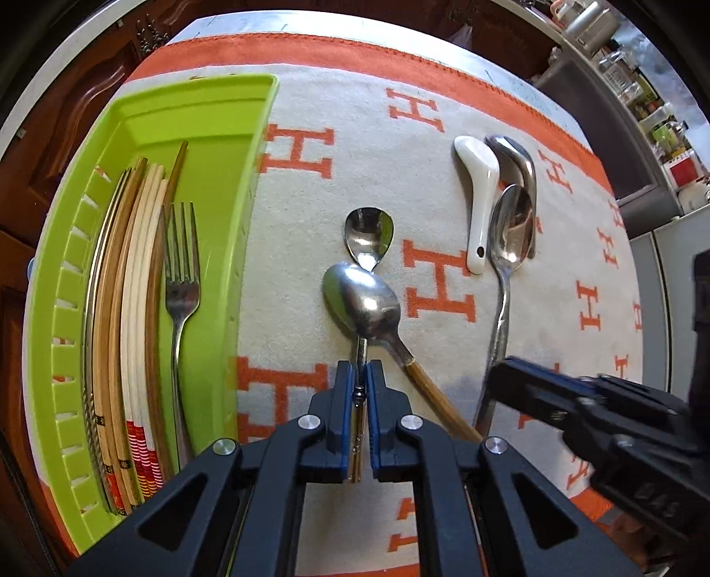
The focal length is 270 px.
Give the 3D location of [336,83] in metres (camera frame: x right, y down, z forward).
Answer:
(-0.014, -0.176, 0.169)

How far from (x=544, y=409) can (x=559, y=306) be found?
0.430 ft

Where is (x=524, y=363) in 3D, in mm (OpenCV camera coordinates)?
(78, 29, 104)

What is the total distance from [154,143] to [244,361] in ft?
0.53

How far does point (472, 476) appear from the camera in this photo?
64 mm

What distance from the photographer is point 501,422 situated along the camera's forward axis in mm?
146

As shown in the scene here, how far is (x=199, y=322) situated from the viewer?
4.71 inches

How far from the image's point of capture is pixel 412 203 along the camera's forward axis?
159 millimetres

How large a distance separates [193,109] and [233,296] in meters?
0.12

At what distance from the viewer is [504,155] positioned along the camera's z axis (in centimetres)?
17.2

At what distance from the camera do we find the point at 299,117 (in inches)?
6.12

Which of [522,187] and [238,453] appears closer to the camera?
[238,453]

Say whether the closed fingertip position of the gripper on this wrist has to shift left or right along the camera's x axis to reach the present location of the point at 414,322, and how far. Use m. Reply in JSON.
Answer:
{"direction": "right", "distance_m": 0.033}

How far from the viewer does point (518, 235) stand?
0.504 ft

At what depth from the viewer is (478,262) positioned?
15.6 cm

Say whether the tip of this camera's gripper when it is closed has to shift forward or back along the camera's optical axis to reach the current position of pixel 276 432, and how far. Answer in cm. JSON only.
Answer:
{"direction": "back", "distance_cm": 5.7}

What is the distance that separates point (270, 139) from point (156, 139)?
8.3 cm

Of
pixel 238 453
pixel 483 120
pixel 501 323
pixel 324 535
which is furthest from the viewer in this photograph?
pixel 483 120

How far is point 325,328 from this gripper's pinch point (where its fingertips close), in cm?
2.5

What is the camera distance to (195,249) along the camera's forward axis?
125 mm

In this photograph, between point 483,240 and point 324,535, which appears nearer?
point 324,535

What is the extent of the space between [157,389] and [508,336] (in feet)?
0.68

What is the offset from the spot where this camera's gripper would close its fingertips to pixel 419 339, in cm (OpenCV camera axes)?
(3.6, -1.4, 1.3)

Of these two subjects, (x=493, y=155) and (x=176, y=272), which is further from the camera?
(x=493, y=155)

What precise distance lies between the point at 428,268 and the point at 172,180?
16.1cm

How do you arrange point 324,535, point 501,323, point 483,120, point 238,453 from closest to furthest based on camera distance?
point 238,453 < point 324,535 < point 501,323 < point 483,120

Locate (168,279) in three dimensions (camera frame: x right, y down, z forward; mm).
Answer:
(-95, -11, 116)
